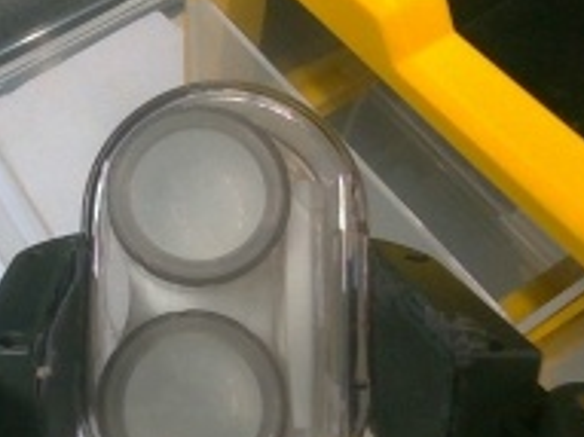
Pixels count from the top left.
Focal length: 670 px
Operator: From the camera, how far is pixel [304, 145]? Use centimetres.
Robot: approximately 8.8 centimetres
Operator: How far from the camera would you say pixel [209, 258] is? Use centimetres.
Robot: approximately 8.2 centimetres
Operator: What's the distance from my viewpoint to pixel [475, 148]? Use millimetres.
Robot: approximately 150 millimetres
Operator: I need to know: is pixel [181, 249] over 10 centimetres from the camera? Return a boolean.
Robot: false
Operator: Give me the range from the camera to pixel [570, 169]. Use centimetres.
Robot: approximately 14.5 centimetres
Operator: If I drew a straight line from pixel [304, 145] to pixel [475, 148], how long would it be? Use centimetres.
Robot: approximately 7.2 centimetres
